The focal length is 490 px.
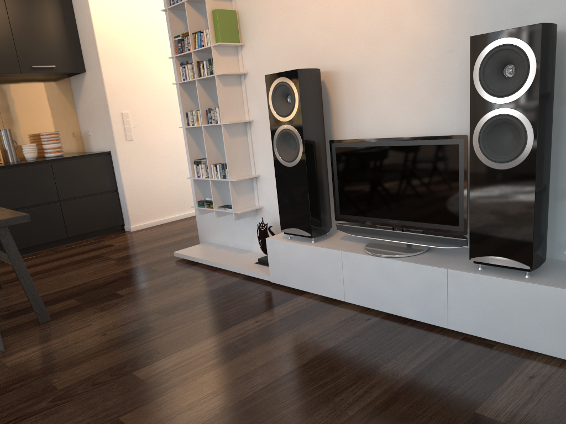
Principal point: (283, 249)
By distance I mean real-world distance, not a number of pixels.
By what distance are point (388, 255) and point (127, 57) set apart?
3.99m

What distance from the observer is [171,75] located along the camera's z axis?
553 centimetres

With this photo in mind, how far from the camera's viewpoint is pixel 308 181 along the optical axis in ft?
9.33

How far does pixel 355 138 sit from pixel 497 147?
102 cm

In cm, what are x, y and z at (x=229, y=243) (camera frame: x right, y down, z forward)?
(-45, -5, 414)

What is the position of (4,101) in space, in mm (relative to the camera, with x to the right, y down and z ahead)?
(-2942, -1560, 5168)

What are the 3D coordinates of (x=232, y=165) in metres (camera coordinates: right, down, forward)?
(-0.37, -0.60, 3.54)

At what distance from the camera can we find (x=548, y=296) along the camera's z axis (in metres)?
1.99

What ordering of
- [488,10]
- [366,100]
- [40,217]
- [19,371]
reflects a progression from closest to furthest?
[488,10] → [19,371] → [366,100] → [40,217]

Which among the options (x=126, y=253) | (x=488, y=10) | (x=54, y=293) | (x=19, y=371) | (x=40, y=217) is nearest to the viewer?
(x=488, y=10)

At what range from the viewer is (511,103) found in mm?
1928

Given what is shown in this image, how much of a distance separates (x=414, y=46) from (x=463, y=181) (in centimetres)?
77

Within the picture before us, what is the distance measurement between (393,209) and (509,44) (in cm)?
98

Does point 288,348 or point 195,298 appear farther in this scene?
point 195,298

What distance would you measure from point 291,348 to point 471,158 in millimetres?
1201

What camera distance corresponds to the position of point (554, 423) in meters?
1.67

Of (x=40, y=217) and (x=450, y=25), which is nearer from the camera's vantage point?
(x=450, y=25)

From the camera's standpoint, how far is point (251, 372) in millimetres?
2197

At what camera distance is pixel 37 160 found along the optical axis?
15.8ft

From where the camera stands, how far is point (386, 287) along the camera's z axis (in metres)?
2.58

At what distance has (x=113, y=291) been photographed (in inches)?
138

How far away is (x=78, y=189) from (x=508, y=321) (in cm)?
443

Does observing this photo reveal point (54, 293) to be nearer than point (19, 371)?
No
